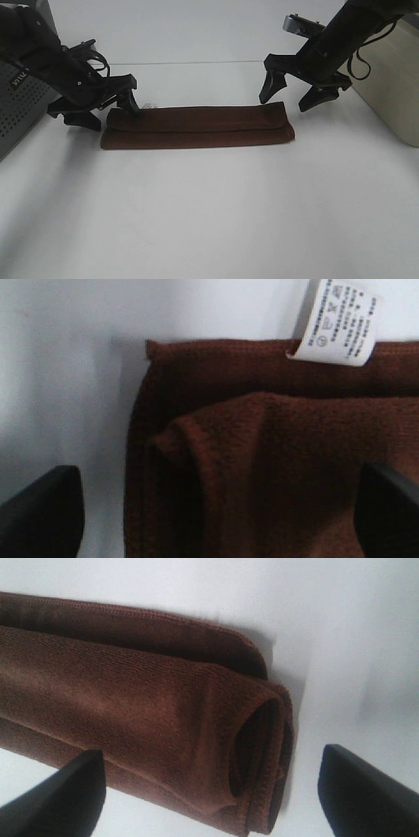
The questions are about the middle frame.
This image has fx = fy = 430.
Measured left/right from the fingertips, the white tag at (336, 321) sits 4 cm to the right.
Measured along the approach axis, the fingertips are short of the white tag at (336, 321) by 6 cm.
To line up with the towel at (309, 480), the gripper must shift right.
